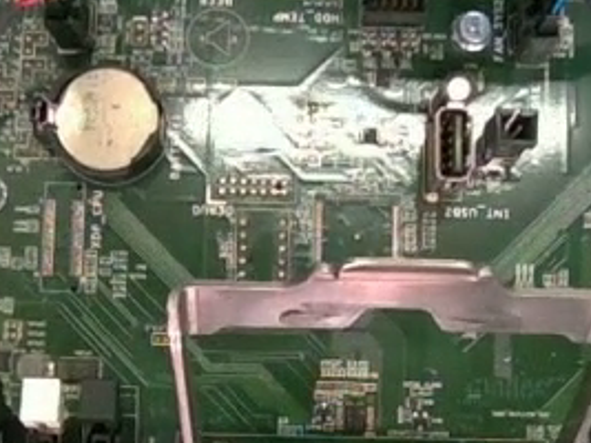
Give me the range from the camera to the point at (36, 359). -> 6.5 in
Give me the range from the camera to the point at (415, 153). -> 6.9 in
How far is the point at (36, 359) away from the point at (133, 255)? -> 1.1 in
